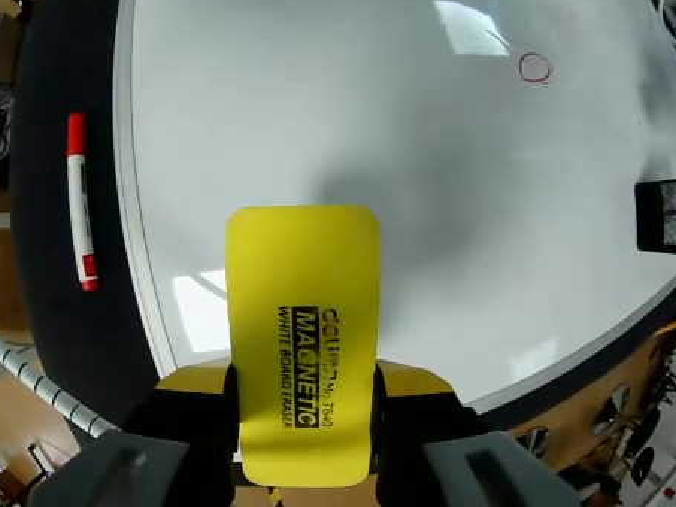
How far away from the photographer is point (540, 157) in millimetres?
203

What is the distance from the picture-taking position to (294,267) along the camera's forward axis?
0.09m

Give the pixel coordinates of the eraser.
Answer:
(300, 309)

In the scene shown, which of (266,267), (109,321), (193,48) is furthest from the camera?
(109,321)

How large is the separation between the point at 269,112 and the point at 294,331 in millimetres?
150

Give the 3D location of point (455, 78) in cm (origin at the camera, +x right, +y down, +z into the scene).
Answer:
(8.9, -12.4, 19.2)

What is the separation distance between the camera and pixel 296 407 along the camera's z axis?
9.2cm

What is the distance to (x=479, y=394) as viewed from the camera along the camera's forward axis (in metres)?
0.22

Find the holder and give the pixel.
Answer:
(670, 213)

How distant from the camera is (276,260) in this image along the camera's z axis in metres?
0.09

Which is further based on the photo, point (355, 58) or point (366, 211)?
point (355, 58)

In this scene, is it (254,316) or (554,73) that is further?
(554,73)

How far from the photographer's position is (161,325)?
0.632 feet

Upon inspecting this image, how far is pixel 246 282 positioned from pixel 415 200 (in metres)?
0.14

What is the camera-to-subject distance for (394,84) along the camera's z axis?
0.19 metres

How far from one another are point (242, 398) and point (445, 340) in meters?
0.16

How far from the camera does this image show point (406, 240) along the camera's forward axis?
0.20 metres

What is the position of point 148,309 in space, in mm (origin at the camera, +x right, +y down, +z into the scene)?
(-132, 42, 191)

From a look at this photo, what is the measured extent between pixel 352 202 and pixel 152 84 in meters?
0.17
